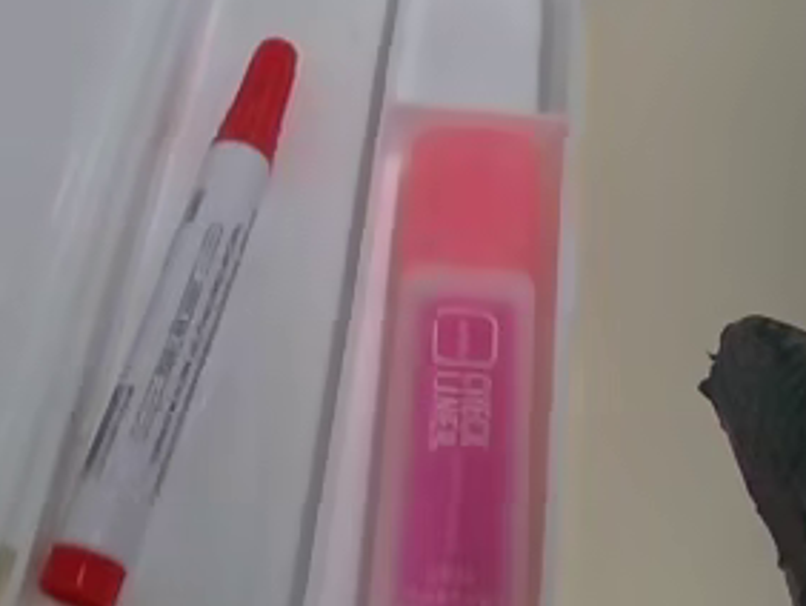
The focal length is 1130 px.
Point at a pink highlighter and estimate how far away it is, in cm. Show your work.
Position in the image: (461, 447)
Edges: (382, 407), (544, 419)
Size in pixels = √((544 - 382)² + (419 - 407)²) = 162 px
Physical size ≈ 2.9 cm
Distance from the camera = focal length · physical size / size in pixels = 1130 · 2.9 / 162 = 20.2 cm
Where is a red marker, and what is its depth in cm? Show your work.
Position in the image: (130, 453)
Edges: (147, 311), (213, 337)
Size in pixels = √((213 - 147)² + (337 - 311)²) = 71 px
Physical size ≈ 1.3 cm
Distance from the camera = focal length · physical size / size in pixels = 1130 · 1.3 / 71 = 20.7 cm
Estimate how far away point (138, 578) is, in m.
0.196
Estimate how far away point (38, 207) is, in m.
0.219
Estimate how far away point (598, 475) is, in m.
0.206
